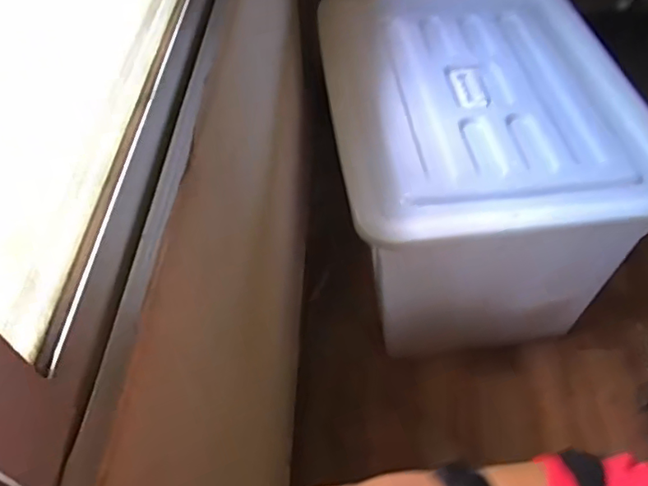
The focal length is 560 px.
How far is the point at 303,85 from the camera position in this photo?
1.61 m

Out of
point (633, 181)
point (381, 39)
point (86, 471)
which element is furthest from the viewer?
point (381, 39)

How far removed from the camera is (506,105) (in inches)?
44.38

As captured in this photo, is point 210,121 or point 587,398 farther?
point 587,398

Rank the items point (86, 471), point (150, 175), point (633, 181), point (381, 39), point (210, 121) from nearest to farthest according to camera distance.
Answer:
point (86, 471) < point (150, 175) < point (210, 121) < point (633, 181) < point (381, 39)

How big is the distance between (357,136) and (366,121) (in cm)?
5.2

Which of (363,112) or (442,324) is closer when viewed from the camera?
(363,112)

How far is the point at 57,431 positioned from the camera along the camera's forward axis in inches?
13.58

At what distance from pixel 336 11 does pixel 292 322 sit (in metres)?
0.74

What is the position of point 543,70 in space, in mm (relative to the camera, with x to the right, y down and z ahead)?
(489, -384, 1192)

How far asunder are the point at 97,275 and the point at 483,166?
2.640ft

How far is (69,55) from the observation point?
539 mm

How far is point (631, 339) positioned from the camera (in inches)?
58.09

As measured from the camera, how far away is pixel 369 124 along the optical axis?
111.4cm

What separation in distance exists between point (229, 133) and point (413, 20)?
76.7 cm

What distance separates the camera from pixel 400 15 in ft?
4.35

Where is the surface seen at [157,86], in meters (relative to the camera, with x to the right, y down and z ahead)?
(-0.148, -0.141, 0.517)

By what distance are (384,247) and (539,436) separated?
680mm

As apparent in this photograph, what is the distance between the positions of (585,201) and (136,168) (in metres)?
0.87

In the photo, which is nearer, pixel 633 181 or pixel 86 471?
pixel 86 471

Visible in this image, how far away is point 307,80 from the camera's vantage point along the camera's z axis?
5.283 ft

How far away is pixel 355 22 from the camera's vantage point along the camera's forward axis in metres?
1.31

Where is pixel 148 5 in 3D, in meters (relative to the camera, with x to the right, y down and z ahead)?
(-0.182, -0.251, 0.606)
